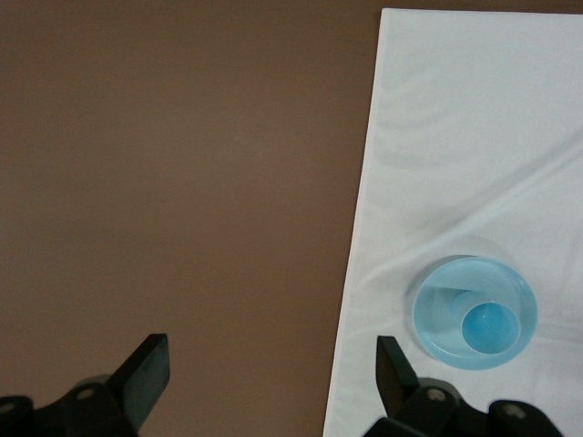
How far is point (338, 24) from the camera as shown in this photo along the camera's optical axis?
0.545m

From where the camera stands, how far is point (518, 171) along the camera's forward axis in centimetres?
53.2

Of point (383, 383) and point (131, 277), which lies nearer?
point (383, 383)

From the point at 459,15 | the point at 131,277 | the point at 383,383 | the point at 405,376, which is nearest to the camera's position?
the point at 405,376

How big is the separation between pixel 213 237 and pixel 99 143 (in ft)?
0.869

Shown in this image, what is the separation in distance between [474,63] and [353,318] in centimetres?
43.9

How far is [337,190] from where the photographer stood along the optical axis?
574 millimetres

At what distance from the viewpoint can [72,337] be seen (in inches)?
26.51

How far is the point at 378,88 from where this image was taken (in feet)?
1.796

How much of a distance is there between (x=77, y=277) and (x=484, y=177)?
28.70 inches

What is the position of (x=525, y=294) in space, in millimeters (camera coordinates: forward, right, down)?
(546, 360, 113)

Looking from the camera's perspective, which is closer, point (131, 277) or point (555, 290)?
point (555, 290)

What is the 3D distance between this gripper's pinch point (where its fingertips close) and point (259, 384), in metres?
0.521

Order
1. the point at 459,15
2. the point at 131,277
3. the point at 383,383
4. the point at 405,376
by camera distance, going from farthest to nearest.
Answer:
the point at 131,277 > the point at 459,15 > the point at 383,383 > the point at 405,376

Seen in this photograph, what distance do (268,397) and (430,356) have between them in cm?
29.1

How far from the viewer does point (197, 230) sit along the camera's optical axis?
0.615 meters

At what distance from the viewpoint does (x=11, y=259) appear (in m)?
0.674

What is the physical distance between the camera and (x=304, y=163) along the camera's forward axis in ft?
1.892

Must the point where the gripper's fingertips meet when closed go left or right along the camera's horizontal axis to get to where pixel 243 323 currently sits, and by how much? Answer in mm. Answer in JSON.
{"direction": "left", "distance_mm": 79}

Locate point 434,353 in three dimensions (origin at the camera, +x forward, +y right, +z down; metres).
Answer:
(0.571, 0.227, 0.214)

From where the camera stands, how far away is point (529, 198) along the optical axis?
1.753ft

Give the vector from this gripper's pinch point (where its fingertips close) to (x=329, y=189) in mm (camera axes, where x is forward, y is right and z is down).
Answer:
(412, 67, -115)

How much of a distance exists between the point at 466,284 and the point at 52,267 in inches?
29.11

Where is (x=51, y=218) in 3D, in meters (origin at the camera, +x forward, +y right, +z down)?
(0.652, -0.453, -0.006)

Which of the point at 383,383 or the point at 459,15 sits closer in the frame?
the point at 383,383

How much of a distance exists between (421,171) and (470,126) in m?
0.098

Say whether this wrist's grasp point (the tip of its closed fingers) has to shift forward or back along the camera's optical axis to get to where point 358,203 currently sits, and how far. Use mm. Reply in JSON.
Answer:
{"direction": "forward", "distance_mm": 407}
